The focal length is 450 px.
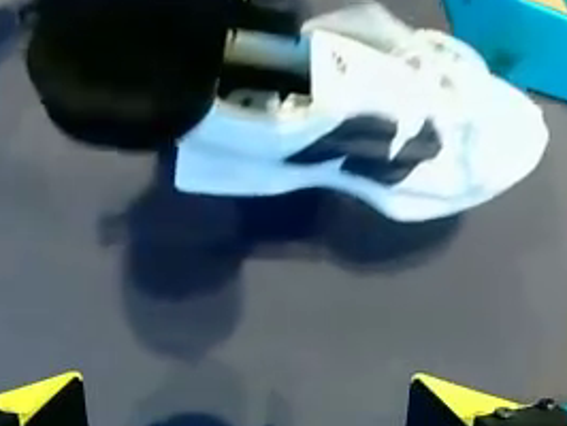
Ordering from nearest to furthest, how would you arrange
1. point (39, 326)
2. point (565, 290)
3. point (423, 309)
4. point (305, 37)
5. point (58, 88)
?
point (58, 88) → point (305, 37) → point (39, 326) → point (423, 309) → point (565, 290)

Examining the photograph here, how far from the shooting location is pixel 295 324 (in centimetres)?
38.1

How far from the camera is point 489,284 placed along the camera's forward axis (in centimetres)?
42.4

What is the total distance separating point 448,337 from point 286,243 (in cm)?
18.0

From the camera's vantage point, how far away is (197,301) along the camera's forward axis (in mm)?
376

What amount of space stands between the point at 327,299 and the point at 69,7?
324 millimetres

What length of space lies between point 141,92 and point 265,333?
0.284 metres

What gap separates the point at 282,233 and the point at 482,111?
0.689 ft

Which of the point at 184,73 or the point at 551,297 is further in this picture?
the point at 551,297

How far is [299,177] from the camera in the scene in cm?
29.4

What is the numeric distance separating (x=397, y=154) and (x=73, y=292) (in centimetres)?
29.0

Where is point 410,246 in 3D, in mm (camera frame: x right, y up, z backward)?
(124, -32, -426)

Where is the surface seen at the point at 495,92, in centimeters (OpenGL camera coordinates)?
(14.9, 8.4, -28.2)

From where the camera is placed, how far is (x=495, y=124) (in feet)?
0.914

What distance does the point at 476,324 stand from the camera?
40.6 centimetres

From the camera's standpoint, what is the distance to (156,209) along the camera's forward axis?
401 mm

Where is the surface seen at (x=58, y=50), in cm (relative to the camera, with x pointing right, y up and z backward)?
(-7.2, 5.3, -12.5)

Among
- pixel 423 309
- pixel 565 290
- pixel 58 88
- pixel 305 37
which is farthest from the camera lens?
pixel 565 290

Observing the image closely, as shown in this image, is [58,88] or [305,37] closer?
[58,88]

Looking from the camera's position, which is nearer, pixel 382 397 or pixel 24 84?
pixel 382 397

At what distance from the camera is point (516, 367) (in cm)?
39.5

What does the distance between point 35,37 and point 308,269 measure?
31.6 centimetres

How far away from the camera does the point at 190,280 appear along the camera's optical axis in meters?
0.381
